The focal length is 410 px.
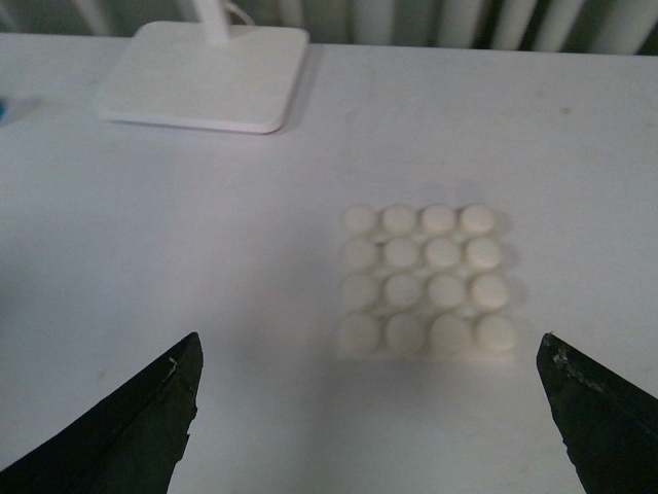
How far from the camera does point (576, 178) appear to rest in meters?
0.359

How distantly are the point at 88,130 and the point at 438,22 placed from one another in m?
0.406

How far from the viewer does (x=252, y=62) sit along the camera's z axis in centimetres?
43.8

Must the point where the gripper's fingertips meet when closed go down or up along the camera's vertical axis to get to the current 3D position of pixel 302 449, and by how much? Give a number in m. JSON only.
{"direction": "down", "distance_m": 0.105}

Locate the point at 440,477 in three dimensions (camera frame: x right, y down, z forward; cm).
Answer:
(6.9, 13.9, 25.1)

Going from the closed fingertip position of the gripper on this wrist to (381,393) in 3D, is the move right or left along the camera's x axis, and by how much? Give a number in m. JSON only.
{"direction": "right", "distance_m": 0.028}

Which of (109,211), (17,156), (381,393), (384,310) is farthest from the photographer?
(17,156)

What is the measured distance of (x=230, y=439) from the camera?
0.880 feet

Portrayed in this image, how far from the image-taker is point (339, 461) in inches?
10.19

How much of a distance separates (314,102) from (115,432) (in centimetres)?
40.6

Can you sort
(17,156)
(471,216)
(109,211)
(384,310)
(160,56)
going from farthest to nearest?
(160,56), (17,156), (109,211), (471,216), (384,310)

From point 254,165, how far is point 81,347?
8.20 inches

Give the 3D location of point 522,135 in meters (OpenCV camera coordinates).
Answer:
(0.184, -0.111, 0.388)

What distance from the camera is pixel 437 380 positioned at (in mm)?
279

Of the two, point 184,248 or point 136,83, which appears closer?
point 184,248

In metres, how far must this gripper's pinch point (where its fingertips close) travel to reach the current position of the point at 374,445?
0.192

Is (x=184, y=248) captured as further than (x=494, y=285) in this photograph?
Yes

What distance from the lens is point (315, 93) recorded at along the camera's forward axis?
0.434 meters

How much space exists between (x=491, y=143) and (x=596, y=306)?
0.171 m

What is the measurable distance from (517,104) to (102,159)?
0.417 meters

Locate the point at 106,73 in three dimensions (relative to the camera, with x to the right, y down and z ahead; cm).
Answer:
(-25.8, -20.7, 47.0)

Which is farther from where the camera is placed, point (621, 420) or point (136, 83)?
point (136, 83)

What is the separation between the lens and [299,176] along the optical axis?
1.231ft

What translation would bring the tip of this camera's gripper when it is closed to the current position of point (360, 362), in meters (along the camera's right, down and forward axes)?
(0.014, 0.055, 0.187)

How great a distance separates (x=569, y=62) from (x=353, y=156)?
0.272m

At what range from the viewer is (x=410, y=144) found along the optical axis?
38.8cm

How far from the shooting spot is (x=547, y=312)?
0.979ft
